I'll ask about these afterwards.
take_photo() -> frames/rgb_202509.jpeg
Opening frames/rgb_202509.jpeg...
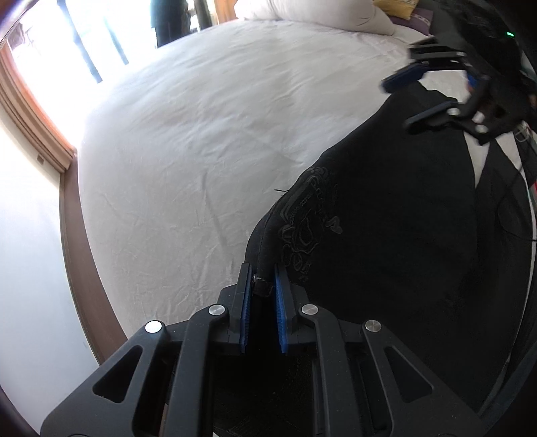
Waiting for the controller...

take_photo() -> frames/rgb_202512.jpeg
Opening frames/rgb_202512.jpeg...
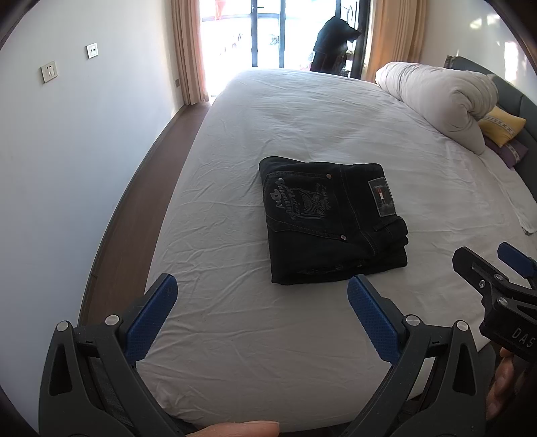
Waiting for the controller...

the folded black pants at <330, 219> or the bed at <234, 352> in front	bed
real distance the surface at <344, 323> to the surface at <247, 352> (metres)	0.121
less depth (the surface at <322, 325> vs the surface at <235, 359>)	surface at <235, 359>
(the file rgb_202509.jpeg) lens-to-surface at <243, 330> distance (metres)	0.074
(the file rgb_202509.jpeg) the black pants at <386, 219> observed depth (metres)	0.184
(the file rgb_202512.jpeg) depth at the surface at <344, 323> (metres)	0.214
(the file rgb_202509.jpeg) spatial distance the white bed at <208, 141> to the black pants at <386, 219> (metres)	0.246
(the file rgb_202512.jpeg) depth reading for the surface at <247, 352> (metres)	0.192
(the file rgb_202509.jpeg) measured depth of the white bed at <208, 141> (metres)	0.270
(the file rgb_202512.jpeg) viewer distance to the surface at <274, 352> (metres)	0.193
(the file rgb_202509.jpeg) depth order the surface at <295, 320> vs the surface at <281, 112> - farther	surface at <281, 112>
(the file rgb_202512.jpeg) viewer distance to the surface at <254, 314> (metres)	0.221
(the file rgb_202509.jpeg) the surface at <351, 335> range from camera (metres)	0.066
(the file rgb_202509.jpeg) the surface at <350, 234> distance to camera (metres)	0.178
